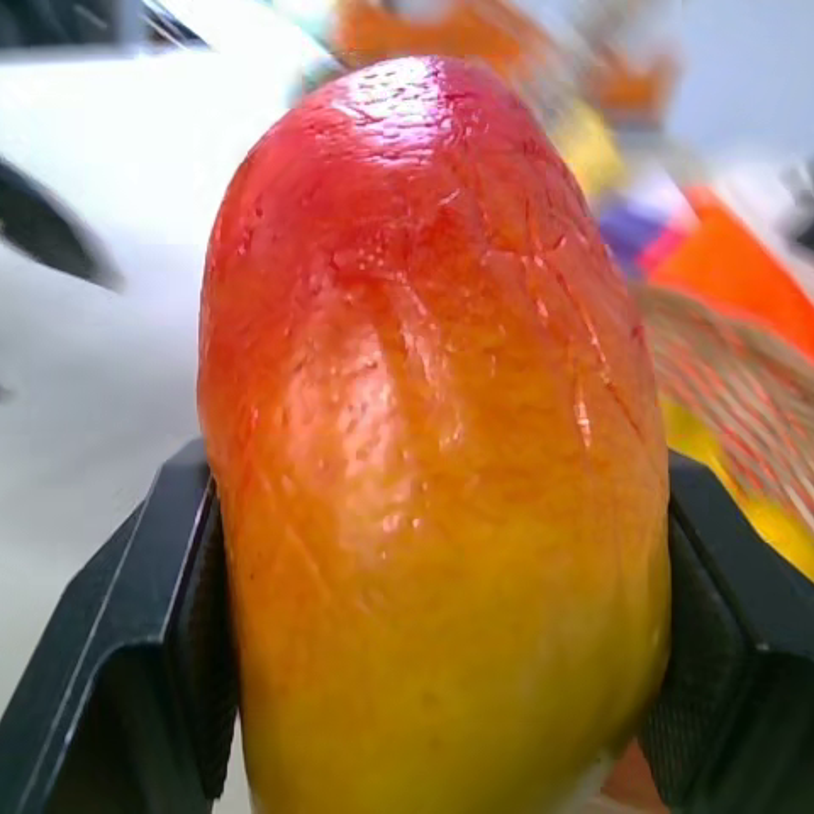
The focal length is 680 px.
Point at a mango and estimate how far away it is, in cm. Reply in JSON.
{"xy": [433, 458], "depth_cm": 5.7}
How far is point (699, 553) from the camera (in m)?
0.07
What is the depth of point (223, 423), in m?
0.07
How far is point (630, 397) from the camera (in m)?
0.06
